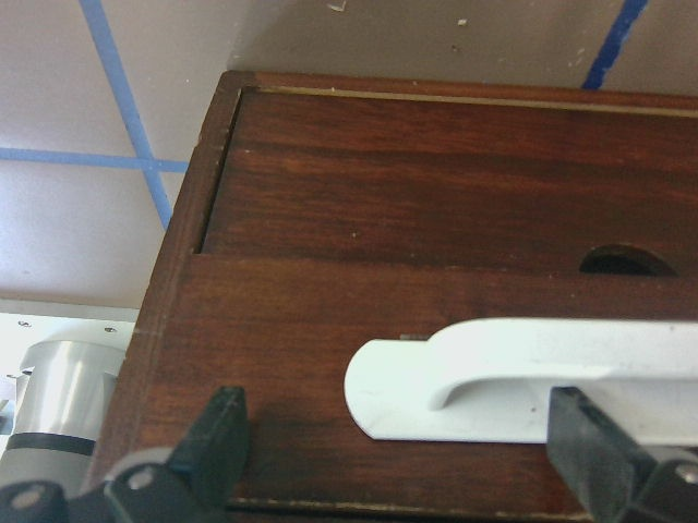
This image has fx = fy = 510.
1. Q: distance between the handle at (514,376) and pixel (351,210)?
A) 9.6 cm
B) 16.6 cm
A
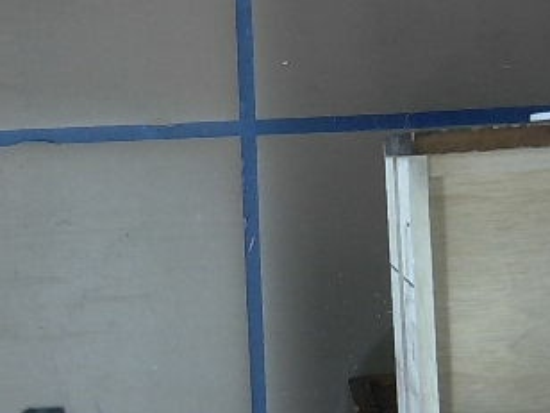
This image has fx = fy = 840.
2. Q: distance between pixel (400,353) and pixel (291,140)?
A) 16.1 cm
B) 31.0 cm
C) 8.3 cm
D) 4.3 cm
A
